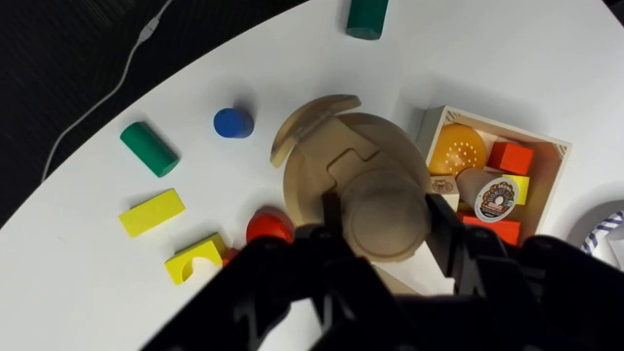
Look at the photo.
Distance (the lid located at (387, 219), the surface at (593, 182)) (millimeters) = 397
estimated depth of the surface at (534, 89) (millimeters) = 404
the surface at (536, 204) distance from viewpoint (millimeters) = 371
